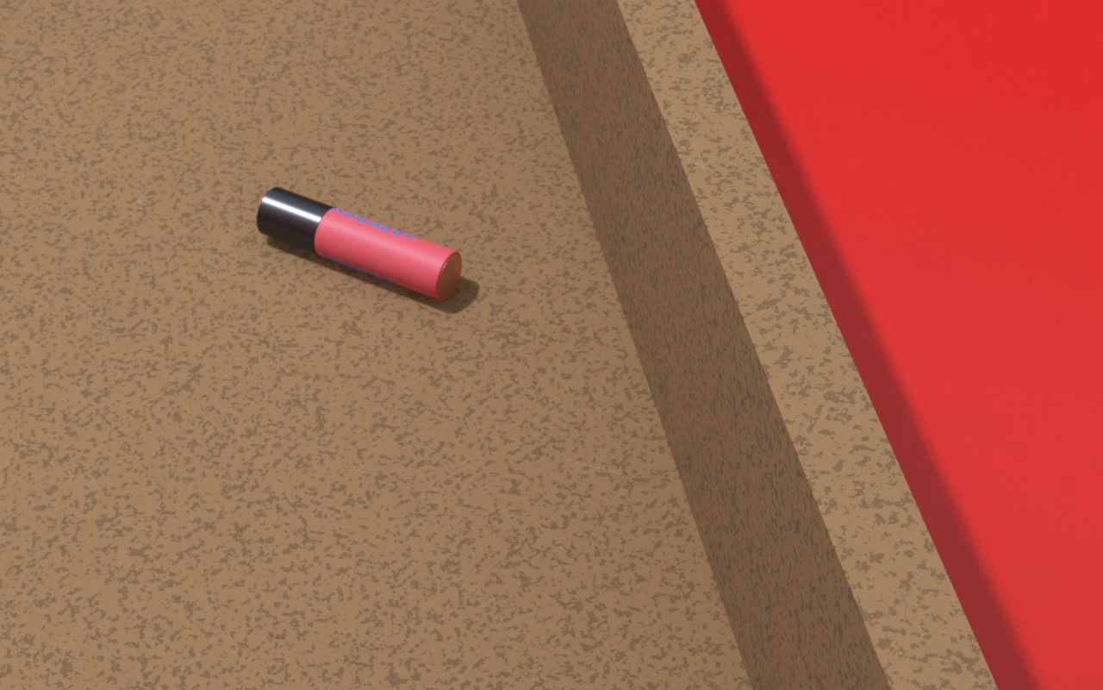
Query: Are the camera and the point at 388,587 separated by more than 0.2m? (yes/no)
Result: Yes.
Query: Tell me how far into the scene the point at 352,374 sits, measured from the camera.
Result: 0.41m.
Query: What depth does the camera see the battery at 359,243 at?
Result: 0.42m.
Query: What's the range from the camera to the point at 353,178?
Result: 0.45m.
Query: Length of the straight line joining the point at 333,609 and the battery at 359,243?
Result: 0.09m.
